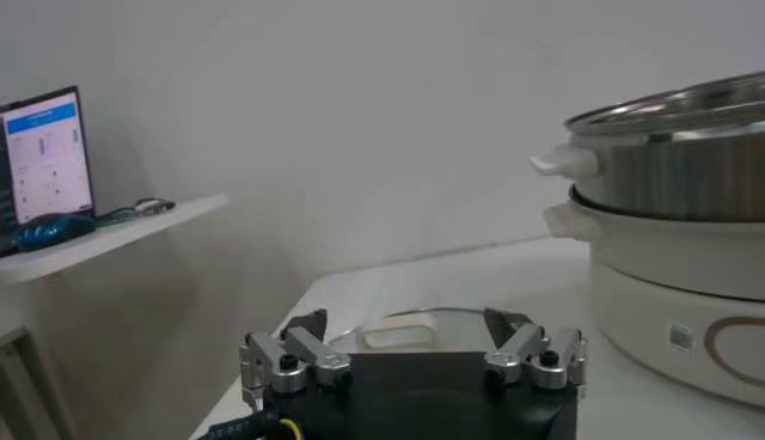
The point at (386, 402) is seventeen centimetres above the tabletop.
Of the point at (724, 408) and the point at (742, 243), the point at (742, 243) is higher.
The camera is twenty-six centimetres above the tabletop.
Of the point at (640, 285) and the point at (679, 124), the point at (679, 124) is higher.
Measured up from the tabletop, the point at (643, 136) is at twenty-one centimetres.
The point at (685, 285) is ten centimetres above the tabletop.
